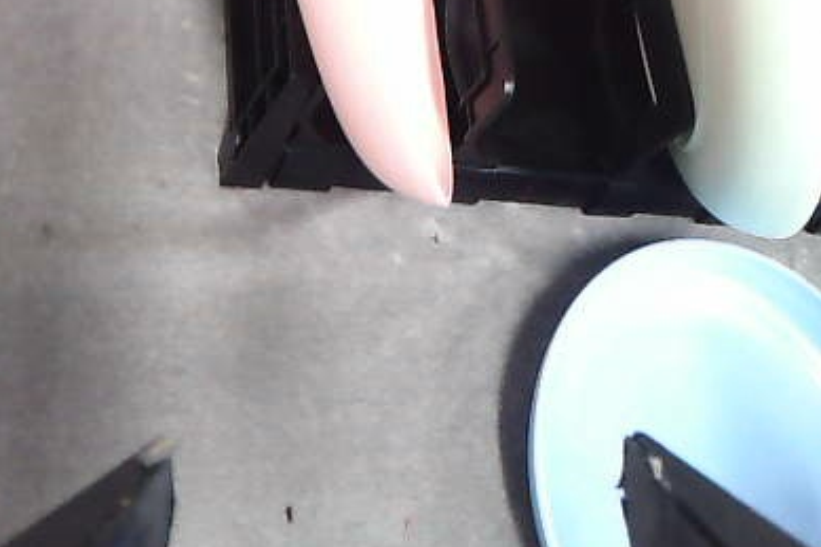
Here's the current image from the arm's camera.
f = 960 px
To be in line with the rack at 554,89, the fingertips should slide 0.067 meters to the right.
Ignoring sideways offset, the rack at 554,89 is ahead of the fingertips along the approach axis by 0.313 meters.
